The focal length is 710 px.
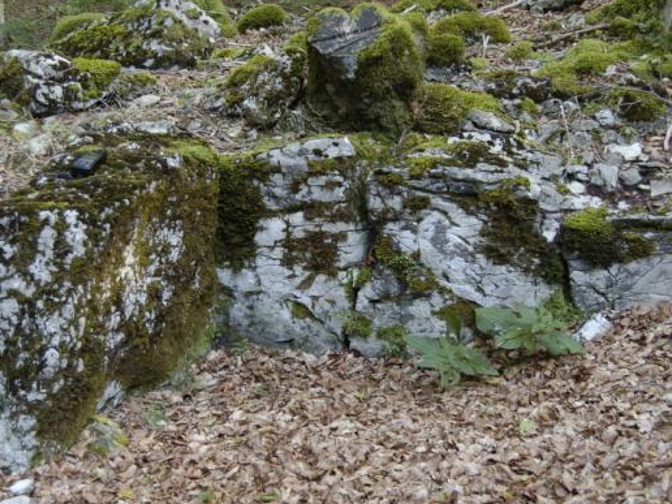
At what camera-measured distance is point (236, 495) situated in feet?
14.1

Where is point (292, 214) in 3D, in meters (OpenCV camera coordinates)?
(-0.37, -0.32, 5.96)

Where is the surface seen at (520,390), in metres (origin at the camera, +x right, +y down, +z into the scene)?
(1.32, 0.99, 5.01)

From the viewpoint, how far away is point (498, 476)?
4070 millimetres

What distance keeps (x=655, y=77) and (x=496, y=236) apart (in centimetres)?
301

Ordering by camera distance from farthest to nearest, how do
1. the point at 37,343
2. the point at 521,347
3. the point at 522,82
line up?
the point at 522,82 → the point at 521,347 → the point at 37,343

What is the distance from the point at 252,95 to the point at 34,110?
89.6 inches

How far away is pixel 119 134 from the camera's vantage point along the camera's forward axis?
5899 mm

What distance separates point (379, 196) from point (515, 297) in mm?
1385

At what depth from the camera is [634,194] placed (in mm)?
5921

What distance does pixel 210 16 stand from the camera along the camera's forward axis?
10049mm

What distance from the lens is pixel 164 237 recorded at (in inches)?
210

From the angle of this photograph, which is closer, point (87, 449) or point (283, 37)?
point (87, 449)

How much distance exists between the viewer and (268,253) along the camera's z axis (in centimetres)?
598

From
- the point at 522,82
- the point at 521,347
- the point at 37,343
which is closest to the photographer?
the point at 37,343

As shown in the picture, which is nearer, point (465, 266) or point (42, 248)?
point (42, 248)

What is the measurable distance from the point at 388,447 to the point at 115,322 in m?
2.03

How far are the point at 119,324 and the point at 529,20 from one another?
8082 mm

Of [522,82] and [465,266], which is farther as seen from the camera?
[522,82]

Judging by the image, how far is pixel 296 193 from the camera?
19.5 ft

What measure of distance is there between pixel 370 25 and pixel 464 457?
158 inches

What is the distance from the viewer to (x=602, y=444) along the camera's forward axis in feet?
13.4

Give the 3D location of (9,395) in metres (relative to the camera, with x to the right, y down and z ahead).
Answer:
(-2.04, 0.90, 4.50)
